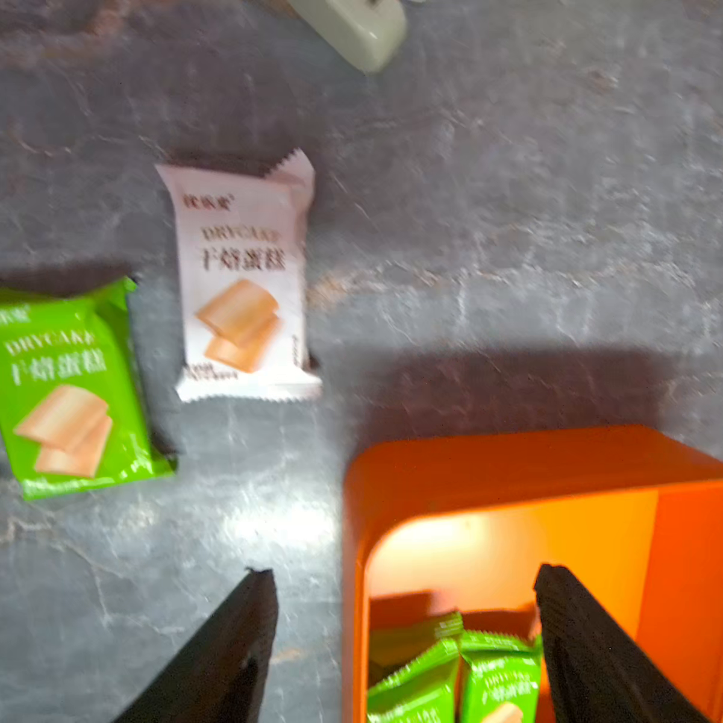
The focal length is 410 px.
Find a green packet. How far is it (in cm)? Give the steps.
Location: (52, 347)
Edge pixels: (48, 296), (88, 489)
Size in the image = sqrt((88 - 48)**2 + (489 - 296)**2) = 197 px
Real size ~ 6.8 cm
Depth = focal length * real size / size in the image = 410 * 6.8 / 197 = 14.2 cm
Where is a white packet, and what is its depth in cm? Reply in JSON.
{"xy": [241, 217], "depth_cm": 15.0}
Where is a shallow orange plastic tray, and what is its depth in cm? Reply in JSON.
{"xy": [466, 493], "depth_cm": 15.4}
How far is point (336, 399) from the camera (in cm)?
18.6
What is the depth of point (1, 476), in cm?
15.9
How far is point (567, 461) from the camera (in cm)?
18.3
